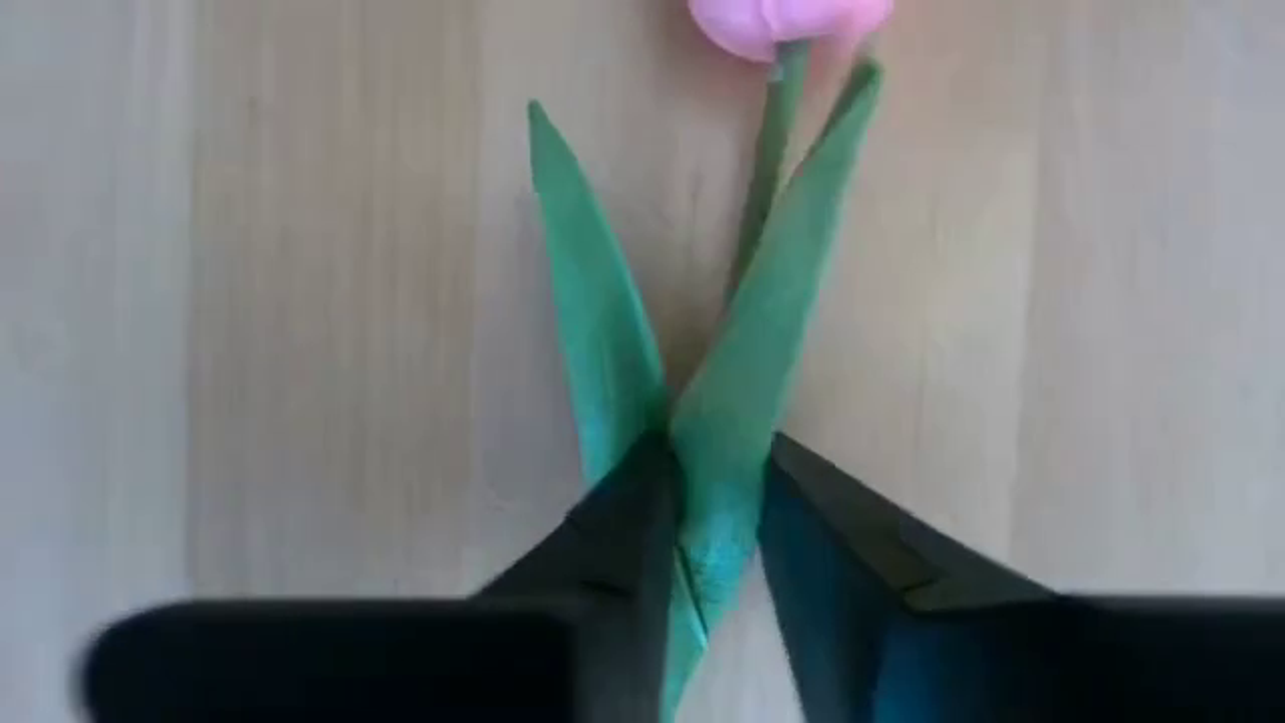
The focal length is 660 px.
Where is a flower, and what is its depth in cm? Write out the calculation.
Position in the image: (743, 37)
Edge pixels: (703, 31), (872, 31)
Size in the image = 872 − 703 = 169 px
True size ≈ 2.7 cm
Distance from the camera = focal length × true size ÷ size in the image = 660 × 2.7 ÷ 169 = 10.5 cm
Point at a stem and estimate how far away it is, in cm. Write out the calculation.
Position in the image: (788, 79)
Edge pixels: (734, 292), (797, 41)
Size in the image = √((797 − 734)² + (292 − 41)²) = 259 px
True size ≈ 4.0 cm
Distance from the camera = focal length × true size ÷ size in the image = 660 × 4.0 ÷ 259 = 10.2 cm
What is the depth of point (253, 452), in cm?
10.4
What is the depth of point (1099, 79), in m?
0.105
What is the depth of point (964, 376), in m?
0.107
